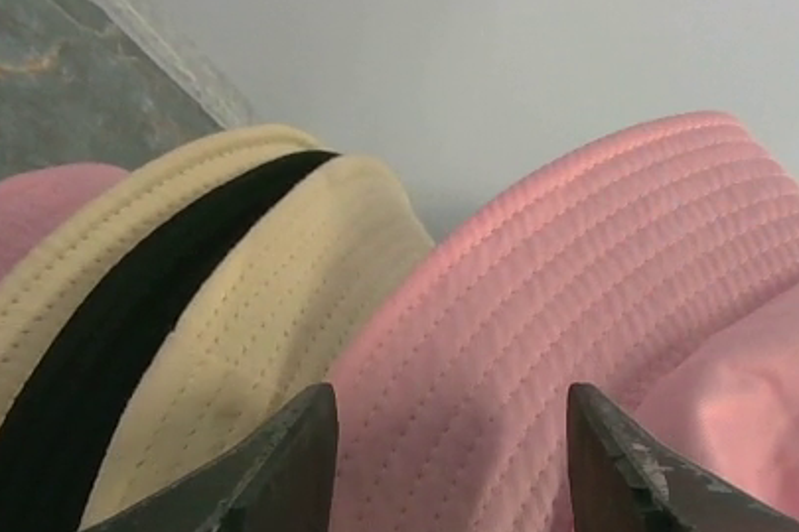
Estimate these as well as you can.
Panning a tight window horizontally from the pink hat at column 655, row 266 toward the cream hat at column 304, row 276: is that a pan to the right or left? Left
Would sliding the cream hat at column 304, row 276 a little rightward in the image bring it nearer to the pink hat at column 655, row 266? Yes
